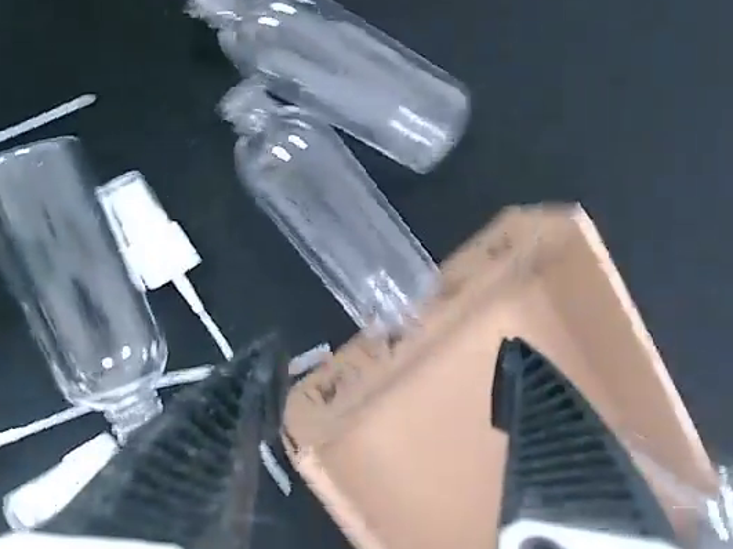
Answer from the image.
Q1. Would you say the point at [245, 297] sits under 600 mm away from the camera?
A1. Yes

Q2. What depth does the camera see the point at [171, 533] at (millimetres)? Roughly is fine.
A2. 83 mm

Q3. If I'm looking through this camera, how far away is the point at [322, 20] (millimetres)? Roughly is fine.
A3. 262 mm

Q4. How long would a straight line from the point at [98, 17] to the point at [536, 130] be (millimetres)? Roughly is fine.
A4. 206 mm

Q5. Is the point at [293, 14] less than 590 mm out from the lens?
A5. Yes

Q6. The point at [453, 375] or the point at [98, 17], which one's closer?
A6. The point at [98, 17]

Q7. Camera distance of the point at [536, 130] (millimetres)? Roughly is fine.
A7. 315 mm

Q8. Length of the straight line joining the point at [322, 20] and the point at [453, 375] (millimetres)? Roughly is fine.
A8. 179 mm

